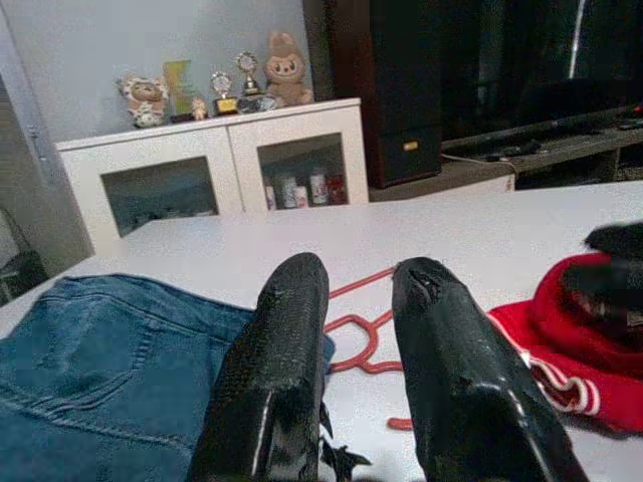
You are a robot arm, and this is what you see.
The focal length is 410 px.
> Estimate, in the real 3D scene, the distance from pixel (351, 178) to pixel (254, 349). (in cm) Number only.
111.9
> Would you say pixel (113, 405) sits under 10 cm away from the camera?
No.
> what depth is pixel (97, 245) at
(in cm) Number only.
96.9
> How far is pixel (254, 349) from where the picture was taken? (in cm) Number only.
6.5
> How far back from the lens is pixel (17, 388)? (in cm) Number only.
19.5
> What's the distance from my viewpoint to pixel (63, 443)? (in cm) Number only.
17.1
